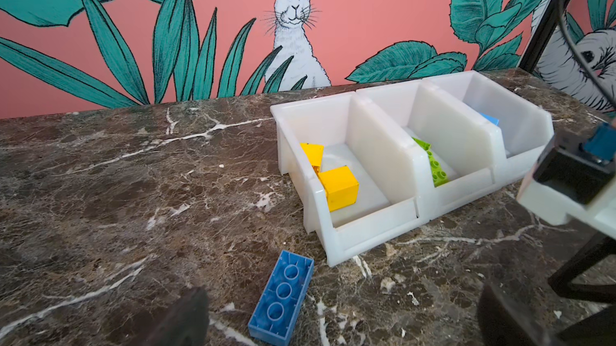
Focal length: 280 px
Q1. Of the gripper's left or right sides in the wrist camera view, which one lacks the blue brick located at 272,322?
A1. right

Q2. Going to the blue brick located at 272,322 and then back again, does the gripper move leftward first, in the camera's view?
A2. yes

